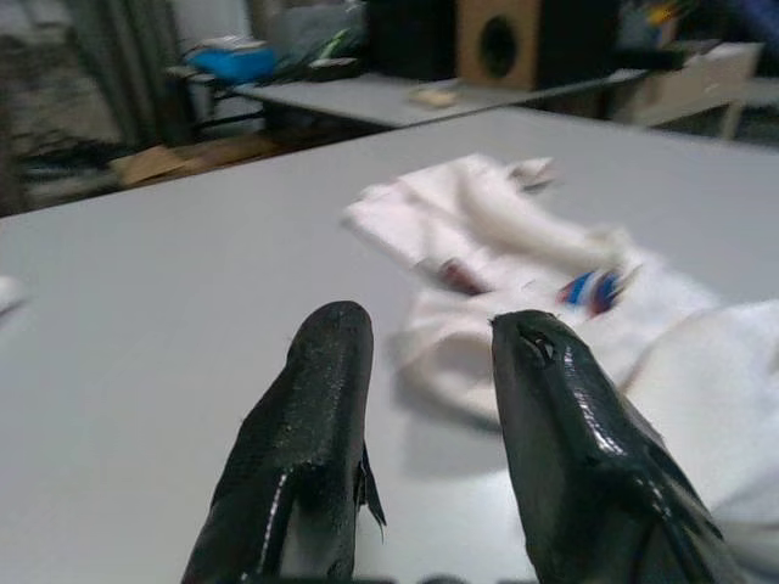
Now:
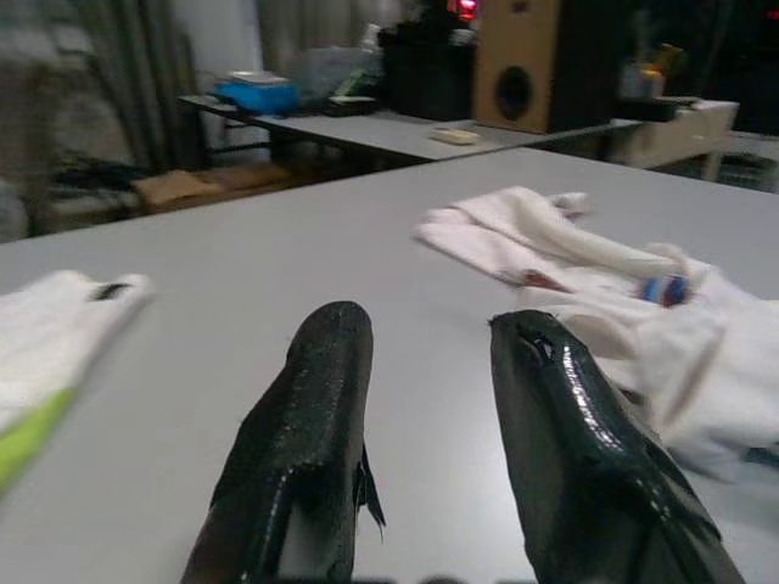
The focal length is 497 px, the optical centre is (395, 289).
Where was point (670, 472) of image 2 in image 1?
on the gripper
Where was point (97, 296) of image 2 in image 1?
out of view
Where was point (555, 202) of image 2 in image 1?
[513, 172]
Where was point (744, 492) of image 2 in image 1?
out of view
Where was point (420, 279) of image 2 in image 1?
[329, 273]
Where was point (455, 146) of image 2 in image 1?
[432, 109]
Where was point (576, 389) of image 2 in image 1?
on the gripper
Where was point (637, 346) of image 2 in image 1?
hidden
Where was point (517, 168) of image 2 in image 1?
[491, 131]
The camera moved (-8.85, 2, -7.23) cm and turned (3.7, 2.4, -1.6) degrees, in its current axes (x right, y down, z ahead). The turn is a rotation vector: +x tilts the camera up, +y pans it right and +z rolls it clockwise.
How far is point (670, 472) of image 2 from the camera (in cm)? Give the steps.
Same point in image 1: it moves with the camera, so can't triangulate
Depth by eye ≈ 6.1 cm
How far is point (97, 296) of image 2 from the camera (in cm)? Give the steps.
Same point in image 1: out of view, so can't triangulate
Depth by eye ≈ 39.8 cm
